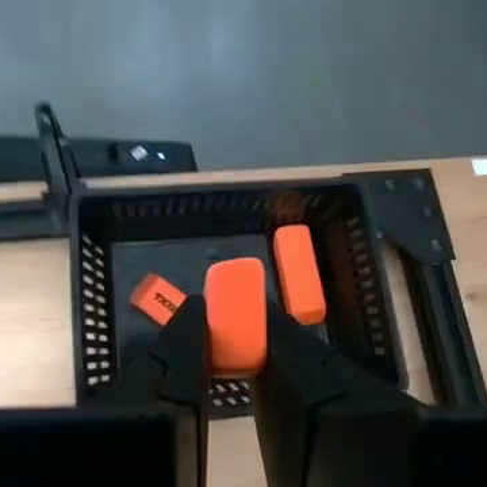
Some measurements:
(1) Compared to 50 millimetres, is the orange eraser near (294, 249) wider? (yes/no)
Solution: no
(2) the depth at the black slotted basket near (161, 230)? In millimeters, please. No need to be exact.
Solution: around 254 millimetres
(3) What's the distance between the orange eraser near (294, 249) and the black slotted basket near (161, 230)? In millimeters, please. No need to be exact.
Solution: around 78 millimetres
